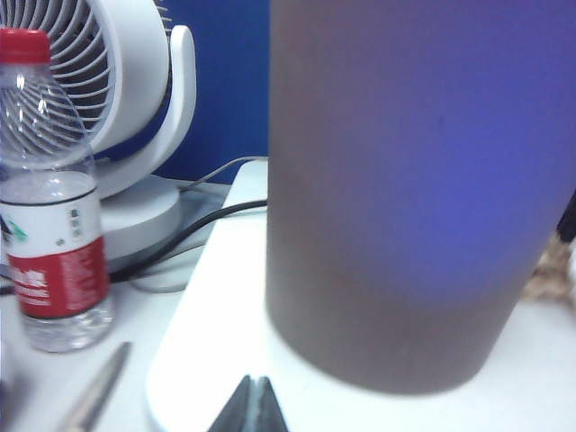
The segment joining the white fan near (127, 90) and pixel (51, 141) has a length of 3.9 inches.
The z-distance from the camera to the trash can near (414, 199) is 7.5 inches.
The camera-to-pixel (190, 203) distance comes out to 22.7 inches.
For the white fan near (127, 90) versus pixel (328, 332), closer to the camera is pixel (328, 332).
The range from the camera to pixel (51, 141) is 10.4 inches.
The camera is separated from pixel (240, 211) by 17.0 inches.
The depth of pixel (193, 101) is 17.4 inches.
